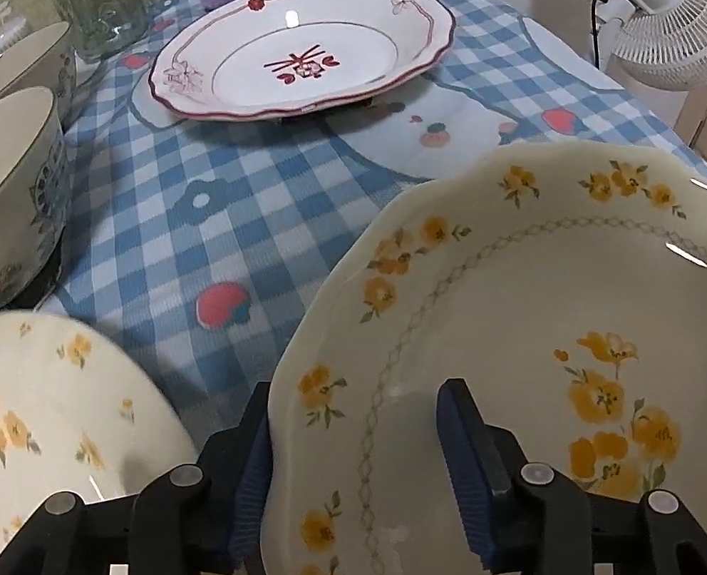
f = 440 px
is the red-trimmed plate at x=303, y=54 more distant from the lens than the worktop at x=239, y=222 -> Yes
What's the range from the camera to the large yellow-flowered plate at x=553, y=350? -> Roughly 13.3 centimeters
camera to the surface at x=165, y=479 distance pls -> Roughly 7.5 centimeters
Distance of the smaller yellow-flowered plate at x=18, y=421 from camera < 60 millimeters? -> No
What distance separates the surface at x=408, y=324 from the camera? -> Roughly 13.1 centimeters
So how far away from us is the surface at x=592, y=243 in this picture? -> Roughly 14.2 centimeters
